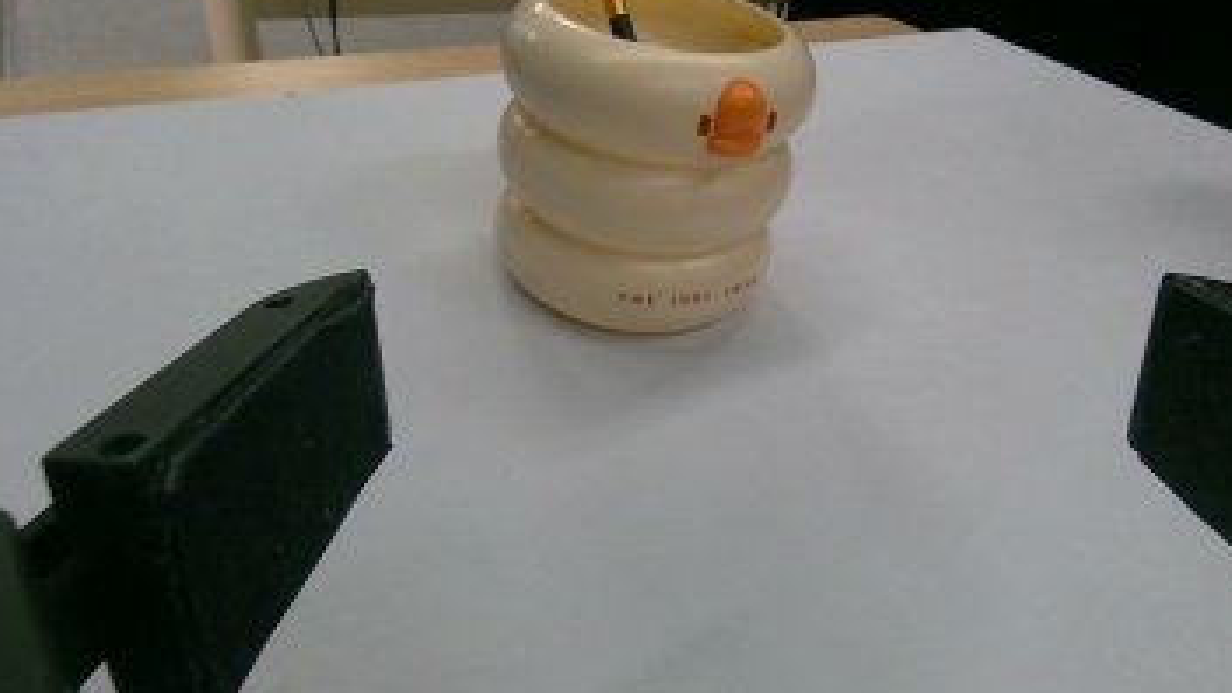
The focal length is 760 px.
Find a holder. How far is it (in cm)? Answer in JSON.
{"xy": [652, 152], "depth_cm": 21.9}
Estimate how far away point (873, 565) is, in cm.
20.1
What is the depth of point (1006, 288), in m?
0.329
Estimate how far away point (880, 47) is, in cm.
60.4
